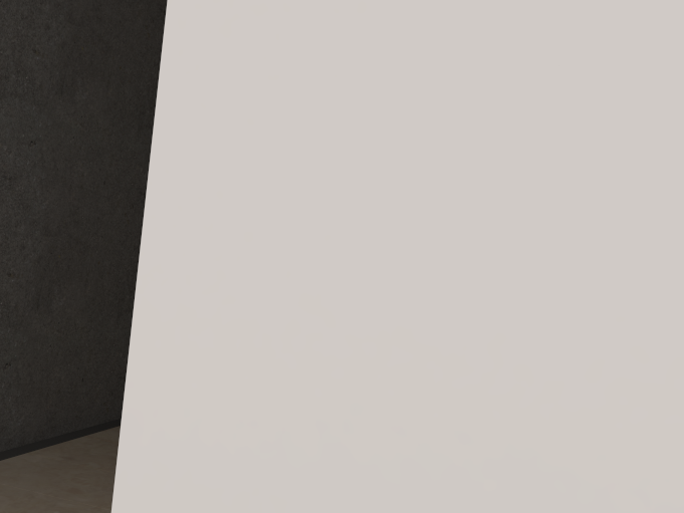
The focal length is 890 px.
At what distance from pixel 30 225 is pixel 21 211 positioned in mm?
89

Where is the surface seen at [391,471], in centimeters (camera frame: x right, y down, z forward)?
(9, 38, 162)

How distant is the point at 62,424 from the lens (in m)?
4.51

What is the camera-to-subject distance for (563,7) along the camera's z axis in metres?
1.50

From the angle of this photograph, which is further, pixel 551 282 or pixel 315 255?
pixel 315 255

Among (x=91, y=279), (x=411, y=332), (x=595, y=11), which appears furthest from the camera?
(x=91, y=279)

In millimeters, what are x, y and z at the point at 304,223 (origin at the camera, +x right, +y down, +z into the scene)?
(-69, -63, 1681)

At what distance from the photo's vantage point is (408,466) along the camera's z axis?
5.26 feet

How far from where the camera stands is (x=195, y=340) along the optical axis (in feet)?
5.80

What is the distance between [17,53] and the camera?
12.8ft

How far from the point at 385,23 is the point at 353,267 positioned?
454 mm

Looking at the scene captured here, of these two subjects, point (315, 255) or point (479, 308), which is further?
point (315, 255)

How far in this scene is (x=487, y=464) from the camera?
155 centimetres

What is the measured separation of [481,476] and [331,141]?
2.16ft

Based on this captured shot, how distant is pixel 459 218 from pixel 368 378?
0.34 meters

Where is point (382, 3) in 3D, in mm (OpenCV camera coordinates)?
(74, -468, 1623)

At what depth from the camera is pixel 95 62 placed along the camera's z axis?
439 cm

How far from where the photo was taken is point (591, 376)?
1484 millimetres

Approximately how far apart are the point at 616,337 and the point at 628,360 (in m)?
0.04

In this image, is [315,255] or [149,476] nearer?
[315,255]

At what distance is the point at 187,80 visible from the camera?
5.84 ft

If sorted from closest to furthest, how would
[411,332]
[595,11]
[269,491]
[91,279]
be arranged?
[595,11]
[411,332]
[269,491]
[91,279]

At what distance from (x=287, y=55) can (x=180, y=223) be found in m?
0.39
